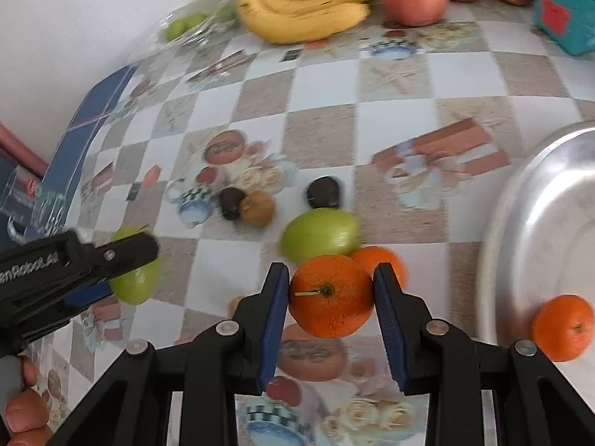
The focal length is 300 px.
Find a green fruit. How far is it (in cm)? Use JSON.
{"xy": [319, 232], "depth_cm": 17.7}
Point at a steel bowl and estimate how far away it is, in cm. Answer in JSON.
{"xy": [555, 238], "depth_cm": 15.7}
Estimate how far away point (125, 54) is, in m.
0.507
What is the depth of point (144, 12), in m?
0.421
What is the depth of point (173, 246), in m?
0.250
